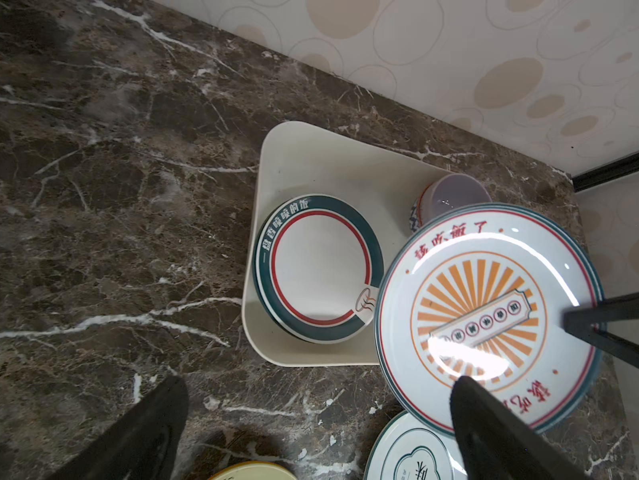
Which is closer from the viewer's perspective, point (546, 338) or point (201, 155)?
point (546, 338)

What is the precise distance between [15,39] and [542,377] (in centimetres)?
61.6

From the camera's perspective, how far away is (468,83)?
1.622 ft

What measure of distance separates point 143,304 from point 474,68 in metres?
0.597

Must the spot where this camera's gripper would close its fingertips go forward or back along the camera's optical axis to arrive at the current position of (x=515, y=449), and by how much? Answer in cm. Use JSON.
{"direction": "back", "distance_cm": 2.8}

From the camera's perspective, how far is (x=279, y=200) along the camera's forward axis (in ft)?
1.212

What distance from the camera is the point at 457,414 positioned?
91mm

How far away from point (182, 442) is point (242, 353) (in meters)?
0.093

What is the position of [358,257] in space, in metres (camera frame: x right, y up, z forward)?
(0.055, -0.024, 0.384)

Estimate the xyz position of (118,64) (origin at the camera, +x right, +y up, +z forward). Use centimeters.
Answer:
(-25.1, 20.5, 33.3)

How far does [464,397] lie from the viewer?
88 mm

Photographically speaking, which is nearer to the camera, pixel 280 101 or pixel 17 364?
pixel 17 364

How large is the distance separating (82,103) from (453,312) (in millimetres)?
444

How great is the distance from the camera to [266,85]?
0.408m

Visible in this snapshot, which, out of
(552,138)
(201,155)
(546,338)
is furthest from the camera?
(552,138)

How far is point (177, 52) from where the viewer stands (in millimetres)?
366

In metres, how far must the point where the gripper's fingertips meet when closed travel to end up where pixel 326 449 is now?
0.292

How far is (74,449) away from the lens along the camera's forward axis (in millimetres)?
241

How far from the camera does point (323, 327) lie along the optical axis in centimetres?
33.2

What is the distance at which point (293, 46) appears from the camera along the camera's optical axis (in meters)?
0.440

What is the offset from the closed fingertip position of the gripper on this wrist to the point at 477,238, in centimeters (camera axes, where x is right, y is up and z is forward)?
(13.0, 5.2, 12.6)

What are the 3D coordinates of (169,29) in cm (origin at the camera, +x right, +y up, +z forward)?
(-20.8, 27.1, 36.9)

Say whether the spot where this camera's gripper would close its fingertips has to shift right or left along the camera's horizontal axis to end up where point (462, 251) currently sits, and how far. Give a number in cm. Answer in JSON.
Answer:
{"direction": "right", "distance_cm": 11.9}

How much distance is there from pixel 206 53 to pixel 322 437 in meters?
0.503

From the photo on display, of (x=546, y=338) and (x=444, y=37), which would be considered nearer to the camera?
(x=546, y=338)

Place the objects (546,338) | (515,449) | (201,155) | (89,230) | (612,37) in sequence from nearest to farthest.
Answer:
(515,449), (546,338), (89,230), (201,155), (612,37)

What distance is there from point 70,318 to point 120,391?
0.271ft
